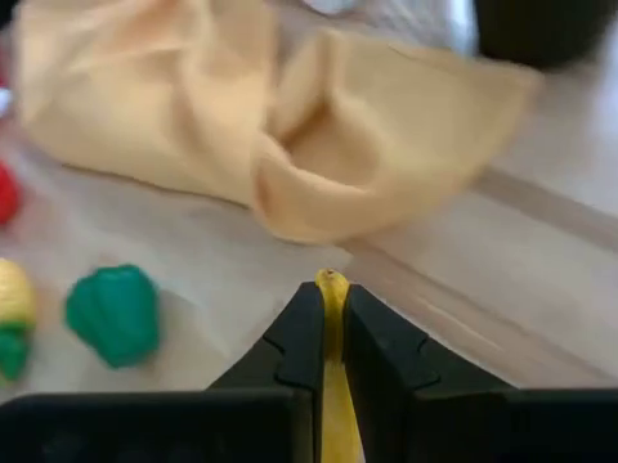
viewer distance to point <487, 161>: 24.3 centimeters
point <346, 311> distance from lens: 9.6 centimeters
point <202, 126> camera range: 25.3 centimeters
point <54, 115> camera depth: 32.5 centimeters
